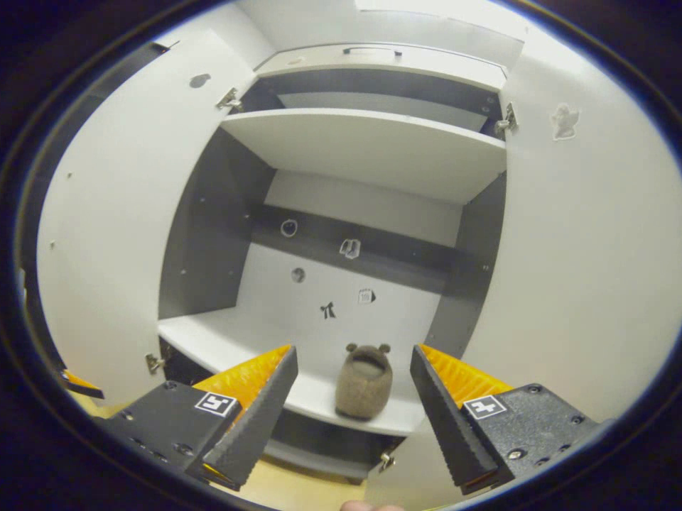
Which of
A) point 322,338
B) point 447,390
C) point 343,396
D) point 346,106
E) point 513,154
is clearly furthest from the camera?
point 322,338

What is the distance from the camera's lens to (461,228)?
0.445m

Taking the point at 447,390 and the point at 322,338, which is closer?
the point at 447,390

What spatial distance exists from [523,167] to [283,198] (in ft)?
1.759

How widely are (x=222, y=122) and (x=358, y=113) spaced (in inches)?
10.81

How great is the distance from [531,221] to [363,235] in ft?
1.238

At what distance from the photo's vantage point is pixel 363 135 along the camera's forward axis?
299 millimetres

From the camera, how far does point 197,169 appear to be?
328 mm

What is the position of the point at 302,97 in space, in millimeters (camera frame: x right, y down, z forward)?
(-93, -405, 389)

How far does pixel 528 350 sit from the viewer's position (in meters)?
0.114

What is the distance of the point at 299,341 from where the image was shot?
1.706ft

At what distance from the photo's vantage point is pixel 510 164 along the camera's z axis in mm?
201

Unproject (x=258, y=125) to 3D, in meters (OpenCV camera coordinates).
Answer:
(-0.151, -0.265, 0.325)

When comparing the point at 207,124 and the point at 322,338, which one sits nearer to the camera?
the point at 207,124

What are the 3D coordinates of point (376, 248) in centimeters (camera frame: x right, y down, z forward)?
(7.8, -1.9, 50.2)

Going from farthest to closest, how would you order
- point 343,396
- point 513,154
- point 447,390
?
1. point 343,396
2. point 513,154
3. point 447,390

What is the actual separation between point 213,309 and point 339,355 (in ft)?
1.101

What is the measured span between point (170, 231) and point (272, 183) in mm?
338

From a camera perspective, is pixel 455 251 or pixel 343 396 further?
pixel 455 251

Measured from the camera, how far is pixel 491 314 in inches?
7.71

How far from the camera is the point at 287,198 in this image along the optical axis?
0.568 meters

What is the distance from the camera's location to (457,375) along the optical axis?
0.302 ft

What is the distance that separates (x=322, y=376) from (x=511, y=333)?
1.066 ft
